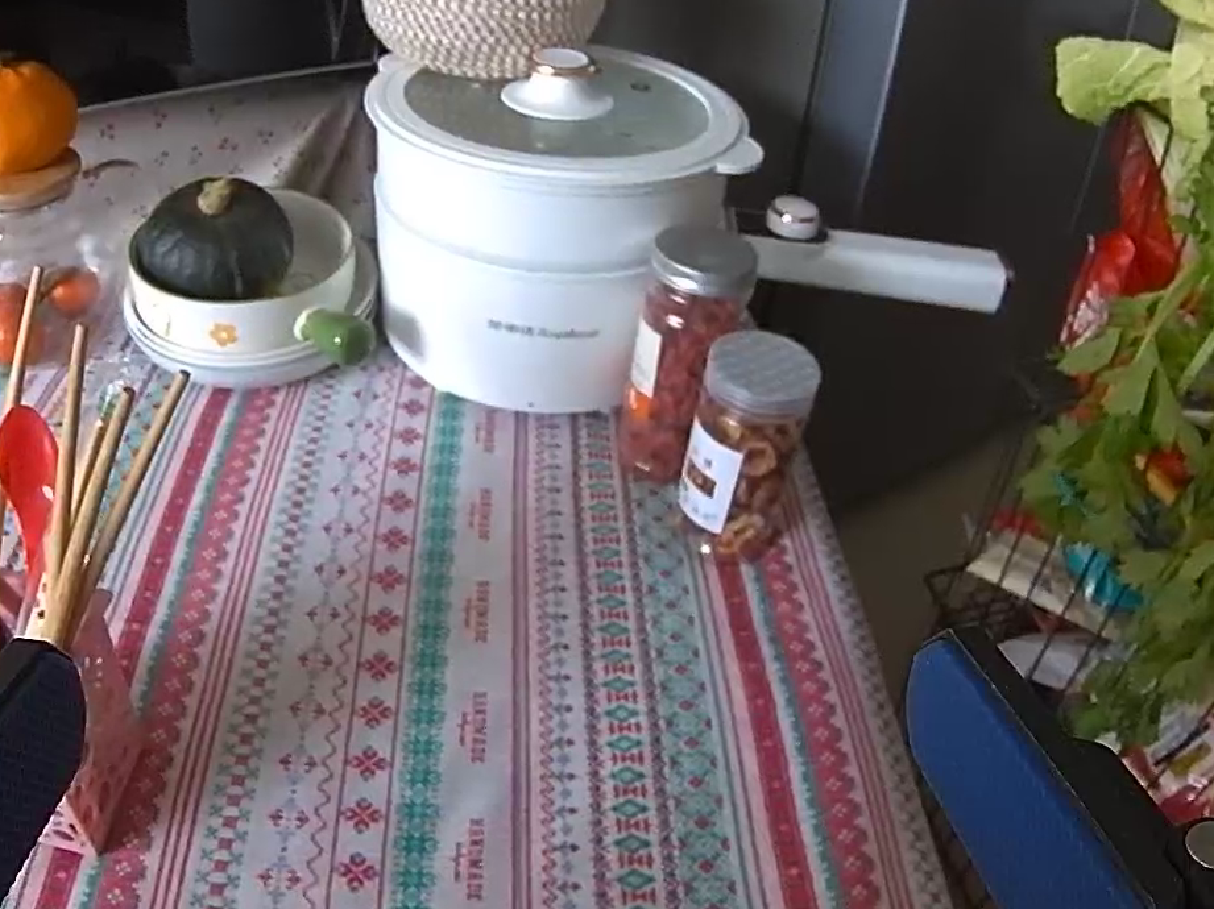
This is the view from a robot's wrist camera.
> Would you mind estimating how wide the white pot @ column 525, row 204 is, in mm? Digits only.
214
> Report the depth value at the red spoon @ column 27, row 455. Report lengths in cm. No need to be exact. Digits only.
32
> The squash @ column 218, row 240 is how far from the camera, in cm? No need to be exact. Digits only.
59
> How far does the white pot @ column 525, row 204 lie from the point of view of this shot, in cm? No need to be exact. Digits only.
52
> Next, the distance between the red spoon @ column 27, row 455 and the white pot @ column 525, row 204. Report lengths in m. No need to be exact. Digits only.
0.30
